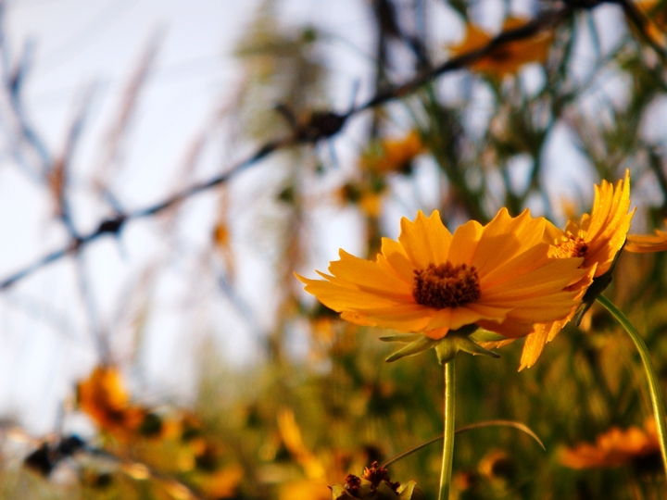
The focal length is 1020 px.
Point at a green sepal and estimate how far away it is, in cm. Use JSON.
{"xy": [596, 290], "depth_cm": 16.8}
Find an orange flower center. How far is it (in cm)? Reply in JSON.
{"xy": [446, 285], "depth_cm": 17.5}
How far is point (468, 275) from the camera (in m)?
0.18
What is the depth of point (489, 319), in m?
0.16
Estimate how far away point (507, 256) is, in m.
0.17
